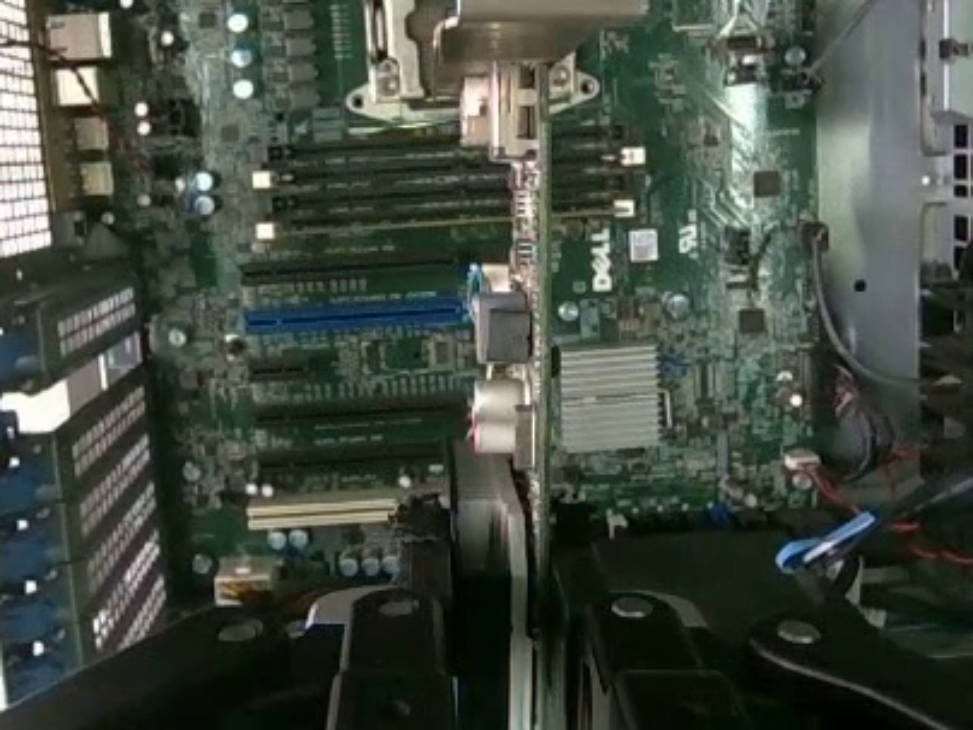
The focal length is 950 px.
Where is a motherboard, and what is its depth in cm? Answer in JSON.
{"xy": [270, 133], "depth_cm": 38.7}
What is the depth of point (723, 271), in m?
0.401
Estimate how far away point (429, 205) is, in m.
0.392
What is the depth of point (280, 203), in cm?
38.2
